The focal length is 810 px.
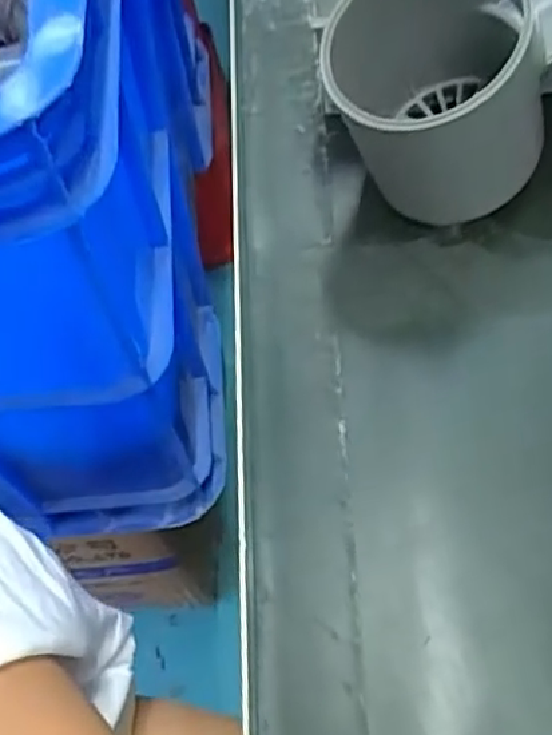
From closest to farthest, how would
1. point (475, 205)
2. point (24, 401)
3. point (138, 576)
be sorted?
point (475, 205)
point (24, 401)
point (138, 576)

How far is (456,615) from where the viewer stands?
0.661 feet

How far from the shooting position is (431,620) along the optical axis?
0.202m

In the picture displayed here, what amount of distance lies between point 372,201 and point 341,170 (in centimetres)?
1.6

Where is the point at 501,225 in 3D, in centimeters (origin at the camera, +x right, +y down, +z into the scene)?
(7.2, -4.4, 25.7)

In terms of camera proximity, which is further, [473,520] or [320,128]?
[320,128]

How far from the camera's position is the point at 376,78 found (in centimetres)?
26.9

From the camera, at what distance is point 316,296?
25.8 centimetres

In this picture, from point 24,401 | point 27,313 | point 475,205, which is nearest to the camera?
point 475,205

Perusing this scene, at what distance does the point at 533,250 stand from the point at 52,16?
0.550ft

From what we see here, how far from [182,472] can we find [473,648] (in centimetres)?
33.3

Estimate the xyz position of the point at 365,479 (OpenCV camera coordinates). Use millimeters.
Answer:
(25, 32, 224)

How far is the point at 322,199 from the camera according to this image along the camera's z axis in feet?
0.901

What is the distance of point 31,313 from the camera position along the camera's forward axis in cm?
34.7

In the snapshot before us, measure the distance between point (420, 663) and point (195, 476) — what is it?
0.335 metres

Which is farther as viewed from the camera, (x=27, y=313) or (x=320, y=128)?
(x=27, y=313)

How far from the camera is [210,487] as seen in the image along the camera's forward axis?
0.537 meters

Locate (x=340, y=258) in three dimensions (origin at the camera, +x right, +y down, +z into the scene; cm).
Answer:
(2.1, -3.4, 26.3)

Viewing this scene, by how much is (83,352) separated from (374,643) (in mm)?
220

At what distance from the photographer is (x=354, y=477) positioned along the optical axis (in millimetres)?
224

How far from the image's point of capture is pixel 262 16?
1.039 ft

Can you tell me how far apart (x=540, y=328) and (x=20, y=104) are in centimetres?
16.8

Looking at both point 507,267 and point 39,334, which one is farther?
point 39,334
